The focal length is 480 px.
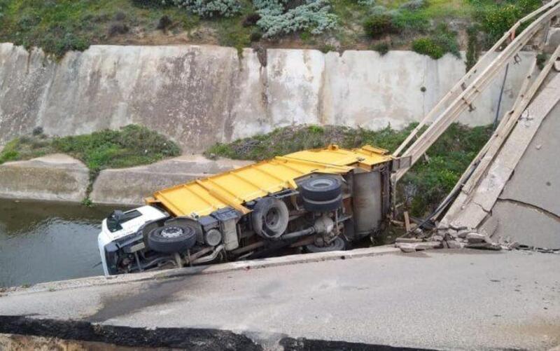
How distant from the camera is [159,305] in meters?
5.28

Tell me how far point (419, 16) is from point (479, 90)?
6683 mm

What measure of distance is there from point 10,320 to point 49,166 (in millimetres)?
12253

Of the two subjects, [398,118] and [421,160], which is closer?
[421,160]

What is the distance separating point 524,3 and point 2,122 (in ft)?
64.4

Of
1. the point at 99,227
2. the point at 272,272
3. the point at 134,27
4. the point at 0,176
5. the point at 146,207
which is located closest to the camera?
the point at 272,272

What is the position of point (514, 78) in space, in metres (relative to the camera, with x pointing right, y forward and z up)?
(7.09, 14.63, 2.94)

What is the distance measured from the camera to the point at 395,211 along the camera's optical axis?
409 inches

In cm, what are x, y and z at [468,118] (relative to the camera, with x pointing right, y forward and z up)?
(576, 1480, 175)

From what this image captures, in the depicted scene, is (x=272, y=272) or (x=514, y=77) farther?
(x=514, y=77)

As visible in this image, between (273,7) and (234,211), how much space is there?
44.5ft

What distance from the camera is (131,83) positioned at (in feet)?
59.6

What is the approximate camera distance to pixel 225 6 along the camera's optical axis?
19625 mm

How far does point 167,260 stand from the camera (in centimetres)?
741

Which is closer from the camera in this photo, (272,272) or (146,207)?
(272,272)

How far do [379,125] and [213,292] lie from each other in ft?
36.1

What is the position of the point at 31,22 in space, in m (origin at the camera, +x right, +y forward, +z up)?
(-10.97, 21.38, 6.73)

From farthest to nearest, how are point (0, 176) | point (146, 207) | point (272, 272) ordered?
point (0, 176) → point (146, 207) → point (272, 272)

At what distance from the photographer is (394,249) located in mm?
7758

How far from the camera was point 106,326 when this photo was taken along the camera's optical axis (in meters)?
4.38

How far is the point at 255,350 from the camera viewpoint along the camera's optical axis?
162 inches

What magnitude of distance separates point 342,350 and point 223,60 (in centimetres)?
1534

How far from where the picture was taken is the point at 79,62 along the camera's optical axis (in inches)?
754
